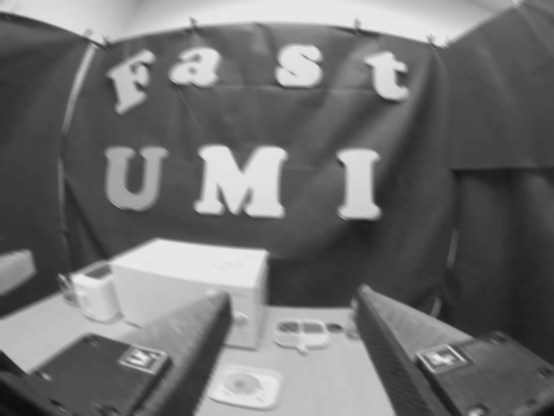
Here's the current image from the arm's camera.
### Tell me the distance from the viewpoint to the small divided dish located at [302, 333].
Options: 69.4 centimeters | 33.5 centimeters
69.4 centimeters

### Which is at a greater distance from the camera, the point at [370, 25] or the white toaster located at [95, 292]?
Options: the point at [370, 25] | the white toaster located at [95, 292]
the point at [370, 25]

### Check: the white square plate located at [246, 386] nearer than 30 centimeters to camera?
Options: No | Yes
No

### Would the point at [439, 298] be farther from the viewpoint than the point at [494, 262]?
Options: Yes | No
Yes

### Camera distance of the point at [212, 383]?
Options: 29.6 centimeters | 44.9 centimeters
44.9 centimeters

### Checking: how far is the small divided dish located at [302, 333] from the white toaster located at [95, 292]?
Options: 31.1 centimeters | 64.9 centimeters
64.9 centimeters

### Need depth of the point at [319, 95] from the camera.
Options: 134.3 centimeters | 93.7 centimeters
93.7 centimeters

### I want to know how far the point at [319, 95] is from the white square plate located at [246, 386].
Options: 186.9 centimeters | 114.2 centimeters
114.2 centimeters

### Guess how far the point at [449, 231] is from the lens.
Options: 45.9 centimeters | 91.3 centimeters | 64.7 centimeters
91.3 centimeters

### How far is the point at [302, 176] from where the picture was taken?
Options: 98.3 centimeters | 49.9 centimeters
98.3 centimeters

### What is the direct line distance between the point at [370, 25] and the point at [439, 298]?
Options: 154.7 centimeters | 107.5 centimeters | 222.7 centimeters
154.7 centimeters

